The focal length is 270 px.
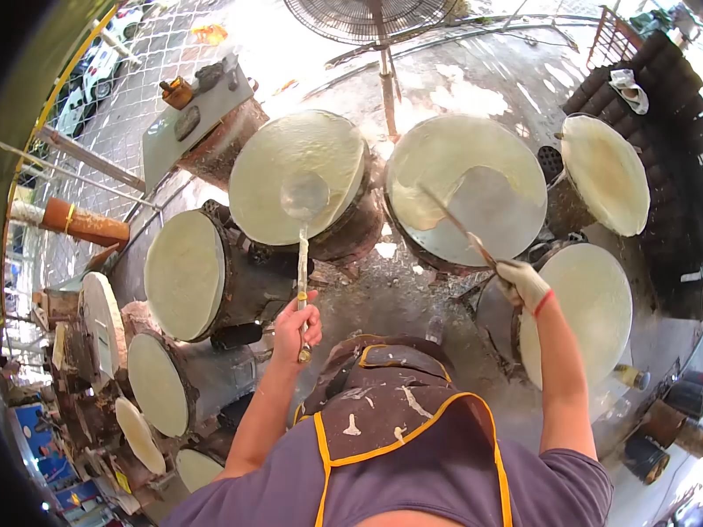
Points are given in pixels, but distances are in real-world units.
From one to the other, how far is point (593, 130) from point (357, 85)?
1.551 meters

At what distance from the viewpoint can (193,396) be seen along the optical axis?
69.5cm

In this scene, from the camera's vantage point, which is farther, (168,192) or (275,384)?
(168,192)

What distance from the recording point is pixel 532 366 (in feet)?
1.583

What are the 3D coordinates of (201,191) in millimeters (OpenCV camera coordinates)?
(-1128, -534, 1734)

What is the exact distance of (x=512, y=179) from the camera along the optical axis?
1.753 ft

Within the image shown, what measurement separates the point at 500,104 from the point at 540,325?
173.2cm

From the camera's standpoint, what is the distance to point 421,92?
155.7cm

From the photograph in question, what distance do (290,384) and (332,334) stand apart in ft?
3.315

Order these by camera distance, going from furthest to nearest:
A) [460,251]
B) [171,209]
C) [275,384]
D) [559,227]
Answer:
[171,209]
[559,227]
[460,251]
[275,384]

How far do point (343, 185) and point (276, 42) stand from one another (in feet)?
8.078

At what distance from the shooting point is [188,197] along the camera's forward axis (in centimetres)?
181.4

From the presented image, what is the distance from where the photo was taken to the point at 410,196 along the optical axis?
56.3cm

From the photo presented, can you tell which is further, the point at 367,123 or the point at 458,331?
the point at 367,123

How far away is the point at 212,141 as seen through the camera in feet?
2.234

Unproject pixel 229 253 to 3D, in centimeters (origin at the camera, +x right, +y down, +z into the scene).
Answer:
(-34.5, -2.9, 70.9)

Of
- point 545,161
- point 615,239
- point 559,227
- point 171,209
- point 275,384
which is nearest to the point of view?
point 275,384

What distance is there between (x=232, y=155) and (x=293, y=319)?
691 millimetres

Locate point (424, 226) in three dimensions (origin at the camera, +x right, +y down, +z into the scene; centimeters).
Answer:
(15.6, -7.9, 56.4)

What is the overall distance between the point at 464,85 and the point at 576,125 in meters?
1.329

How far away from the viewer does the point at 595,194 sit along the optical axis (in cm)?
47.0

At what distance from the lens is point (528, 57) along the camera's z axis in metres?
1.431

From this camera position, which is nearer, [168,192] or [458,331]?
[458,331]
